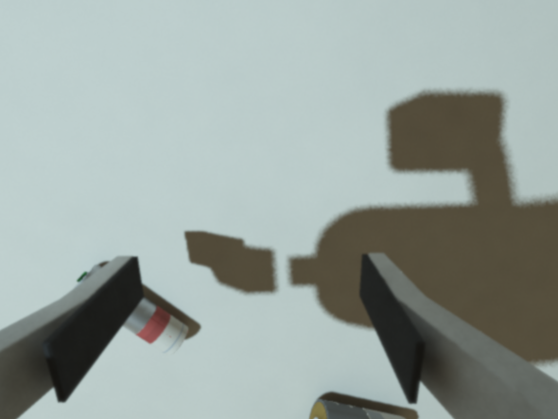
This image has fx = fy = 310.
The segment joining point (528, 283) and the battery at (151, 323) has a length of 17.5 cm.
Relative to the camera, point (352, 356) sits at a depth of 16.1 cm.
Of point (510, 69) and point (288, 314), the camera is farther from point (288, 314).
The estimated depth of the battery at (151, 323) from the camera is 13.0 cm.
